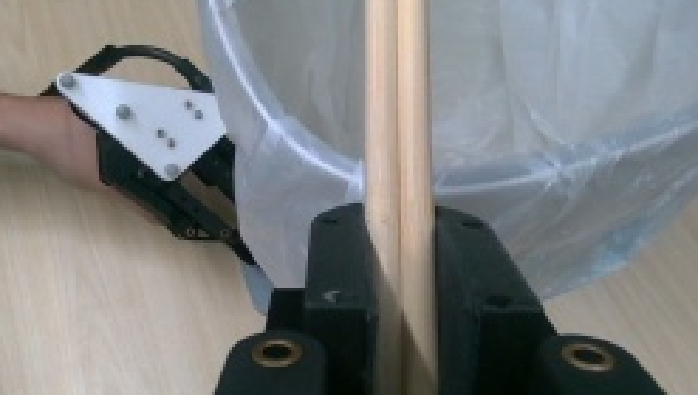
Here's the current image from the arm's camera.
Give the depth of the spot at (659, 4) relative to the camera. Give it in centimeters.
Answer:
26.5
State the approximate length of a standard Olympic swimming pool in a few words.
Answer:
About 50 metres
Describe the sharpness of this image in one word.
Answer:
Blurry
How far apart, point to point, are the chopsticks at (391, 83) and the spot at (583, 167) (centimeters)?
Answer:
9.2
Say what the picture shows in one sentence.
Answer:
A black gripper holds two thin wooden sticks in front of a bin-like container lined with clear plastic, while an arm with a black and white device reaches in from the left over a light wood-grain surface.
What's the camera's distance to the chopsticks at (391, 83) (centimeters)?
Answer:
12.1
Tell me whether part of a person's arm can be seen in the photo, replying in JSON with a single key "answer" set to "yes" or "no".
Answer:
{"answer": "yes"}
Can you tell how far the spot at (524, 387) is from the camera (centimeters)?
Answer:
7.5
